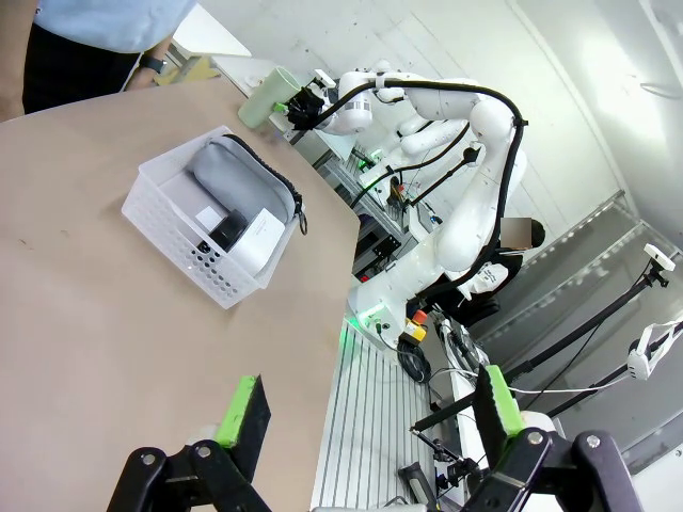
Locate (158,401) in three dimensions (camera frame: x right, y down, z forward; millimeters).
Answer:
(-181, 138, 337)

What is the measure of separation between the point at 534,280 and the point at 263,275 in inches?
142.76

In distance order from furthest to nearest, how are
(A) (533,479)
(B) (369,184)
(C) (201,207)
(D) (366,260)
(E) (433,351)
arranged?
(D) (366,260), (B) (369,184), (E) (433,351), (C) (201,207), (A) (533,479)

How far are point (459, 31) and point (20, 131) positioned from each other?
3187 millimetres

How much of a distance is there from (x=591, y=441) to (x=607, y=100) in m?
3.318

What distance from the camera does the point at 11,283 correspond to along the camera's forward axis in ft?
0.877

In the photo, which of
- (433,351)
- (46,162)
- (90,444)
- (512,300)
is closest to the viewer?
(90,444)

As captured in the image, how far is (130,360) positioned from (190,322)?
4.03 inches

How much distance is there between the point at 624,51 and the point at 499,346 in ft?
8.862

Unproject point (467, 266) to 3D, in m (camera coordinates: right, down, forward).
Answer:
(0.323, 0.011, 0.955)

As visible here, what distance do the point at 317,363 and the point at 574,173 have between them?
3.478 m

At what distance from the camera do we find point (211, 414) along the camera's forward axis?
14.95 inches

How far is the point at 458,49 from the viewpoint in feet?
9.028

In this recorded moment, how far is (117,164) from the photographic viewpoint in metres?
0.477

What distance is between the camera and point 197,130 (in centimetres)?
71.5

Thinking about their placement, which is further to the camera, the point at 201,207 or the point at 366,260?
the point at 366,260

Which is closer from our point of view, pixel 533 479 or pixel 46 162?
pixel 533 479

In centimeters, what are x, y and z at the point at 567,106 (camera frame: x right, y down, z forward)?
(196.1, -135.5, 278.2)

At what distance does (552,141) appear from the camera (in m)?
2.980

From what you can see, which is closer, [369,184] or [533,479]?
[533,479]

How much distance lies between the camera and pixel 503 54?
2687 millimetres

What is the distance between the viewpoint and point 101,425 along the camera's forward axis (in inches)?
10.79

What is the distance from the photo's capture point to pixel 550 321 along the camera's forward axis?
3.119 metres
